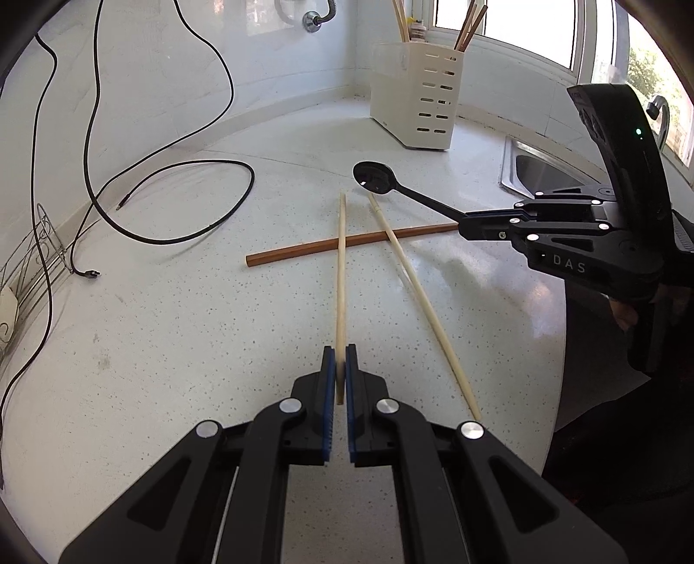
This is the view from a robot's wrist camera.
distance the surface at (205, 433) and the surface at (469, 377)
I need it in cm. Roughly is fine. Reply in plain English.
The segment joining the surface at (205, 433) and the surface at (469, 377) has a length of 14 centimetres.
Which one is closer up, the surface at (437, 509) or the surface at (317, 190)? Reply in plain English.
Of the surface at (317, 190) and the surface at (437, 509), the one nearer the lens is the surface at (437, 509).
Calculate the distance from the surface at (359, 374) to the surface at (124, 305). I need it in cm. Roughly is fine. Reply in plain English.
The actual distance between the surface at (359, 374) and the surface at (124, 305) is close to 20 centimetres.
